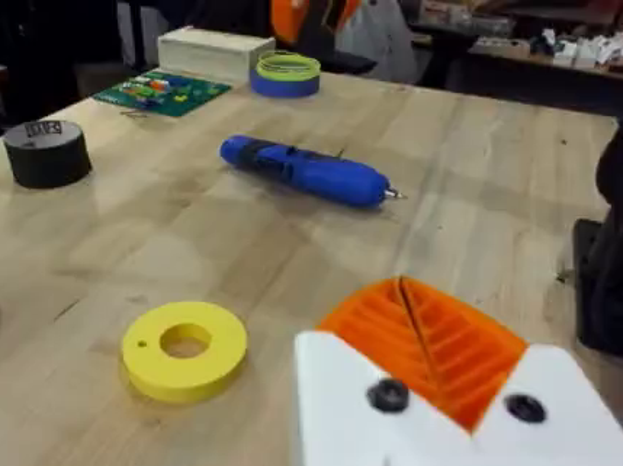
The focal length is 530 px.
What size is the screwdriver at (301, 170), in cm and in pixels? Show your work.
Physical span ≈ 21.8 cm
Opposite edges: (221, 150), (403, 196)
Span in pixels = √((403 − 221)² + (196 − 150)²) = 188 px
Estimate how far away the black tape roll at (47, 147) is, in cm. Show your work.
Physical span ≈ 8.2 cm
Opposite edges: (10, 163), (85, 144)
Span in pixels = √((85 − 10)² + (163 − 144)²) = 77 px
Distance = focal length × physical span / span in pixels = 530 × 8.2 / 77 = 56.4 cm
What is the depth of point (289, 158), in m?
0.584
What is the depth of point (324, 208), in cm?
57.0
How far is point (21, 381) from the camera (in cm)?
36.6
